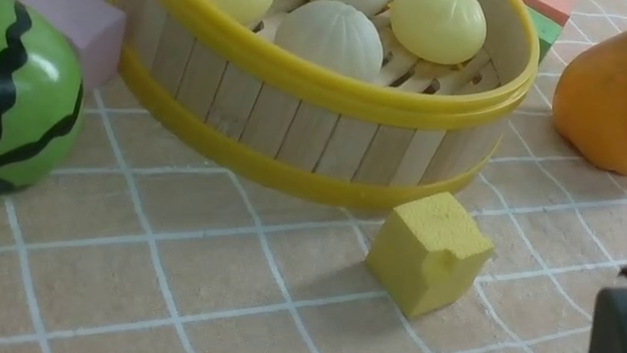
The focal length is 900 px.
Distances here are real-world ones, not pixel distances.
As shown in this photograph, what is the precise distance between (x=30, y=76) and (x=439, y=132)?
0.180 metres

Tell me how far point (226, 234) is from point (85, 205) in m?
0.058

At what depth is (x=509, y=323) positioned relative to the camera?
401 millimetres

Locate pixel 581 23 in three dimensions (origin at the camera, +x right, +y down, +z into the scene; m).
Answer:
(0.209, -0.119, 0.691)

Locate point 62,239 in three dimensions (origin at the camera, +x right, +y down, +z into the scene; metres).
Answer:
(-0.094, 0.023, 0.347)

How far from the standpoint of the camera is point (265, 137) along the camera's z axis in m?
0.401

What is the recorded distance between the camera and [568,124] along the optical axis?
52.7 cm

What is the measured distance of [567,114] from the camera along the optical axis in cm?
52.5

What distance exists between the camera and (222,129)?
40.4 cm

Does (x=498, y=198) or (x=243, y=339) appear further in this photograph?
(x=498, y=198)

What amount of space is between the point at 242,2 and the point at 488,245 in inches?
6.49

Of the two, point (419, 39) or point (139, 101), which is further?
point (419, 39)

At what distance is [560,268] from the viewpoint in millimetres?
444

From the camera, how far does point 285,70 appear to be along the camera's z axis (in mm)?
379

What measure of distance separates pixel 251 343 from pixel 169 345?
0.103 feet

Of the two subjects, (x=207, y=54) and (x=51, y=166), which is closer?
(x=51, y=166)

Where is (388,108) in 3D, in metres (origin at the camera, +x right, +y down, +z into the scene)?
(0.032, -0.029, 0.387)

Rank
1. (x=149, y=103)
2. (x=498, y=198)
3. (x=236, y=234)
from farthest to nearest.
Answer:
1. (x=498, y=198)
2. (x=149, y=103)
3. (x=236, y=234)

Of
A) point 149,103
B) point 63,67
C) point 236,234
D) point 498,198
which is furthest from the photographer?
point 498,198

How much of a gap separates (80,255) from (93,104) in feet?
0.298

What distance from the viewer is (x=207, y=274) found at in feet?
1.184

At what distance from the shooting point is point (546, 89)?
1.912ft

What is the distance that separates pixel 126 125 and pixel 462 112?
0.495 ft
